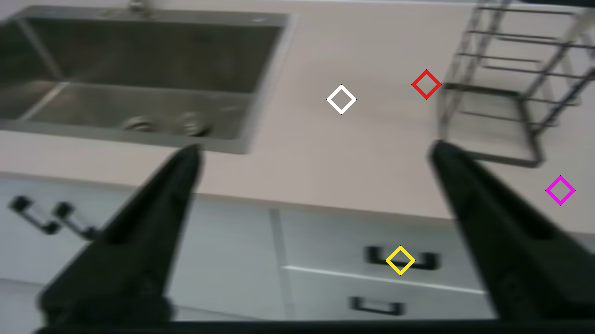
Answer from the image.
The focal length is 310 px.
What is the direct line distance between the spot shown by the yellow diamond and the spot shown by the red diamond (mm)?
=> 274 millimetres
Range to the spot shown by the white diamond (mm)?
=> 457 millimetres
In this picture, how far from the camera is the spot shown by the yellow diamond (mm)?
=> 432 millimetres
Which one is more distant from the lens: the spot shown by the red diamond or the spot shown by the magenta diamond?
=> The spot shown by the red diamond
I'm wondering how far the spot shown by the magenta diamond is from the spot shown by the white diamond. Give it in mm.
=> 290 millimetres
